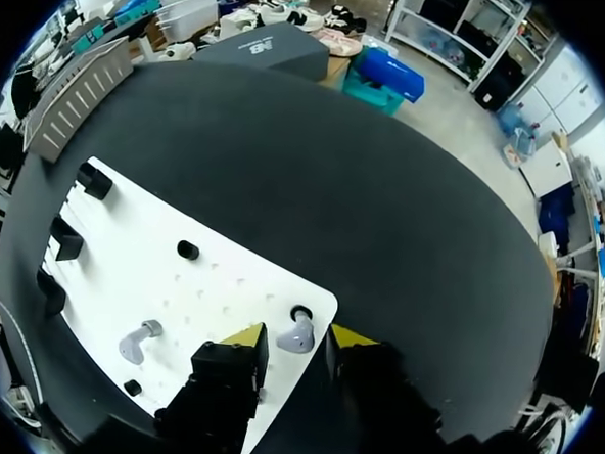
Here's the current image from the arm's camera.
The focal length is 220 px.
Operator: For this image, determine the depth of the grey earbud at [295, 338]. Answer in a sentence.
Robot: The distance between the lens and the grey earbud at [295, 338] is 8.8 cm.
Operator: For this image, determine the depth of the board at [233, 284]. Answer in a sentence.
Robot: The distance between the lens and the board at [233, 284] is 12.4 cm.
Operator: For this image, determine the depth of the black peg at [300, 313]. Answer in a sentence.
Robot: The distance between the lens and the black peg at [300, 313] is 11.1 cm.
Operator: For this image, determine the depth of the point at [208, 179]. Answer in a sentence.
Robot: The distance between the lens and the point at [208, 179] is 15.2 cm.
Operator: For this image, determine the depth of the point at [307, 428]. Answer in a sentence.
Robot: The distance between the lens and the point at [307, 428] is 10.1 cm.
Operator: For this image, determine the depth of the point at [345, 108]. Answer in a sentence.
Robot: The distance between the lens and the point at [345, 108] is 18.6 cm.
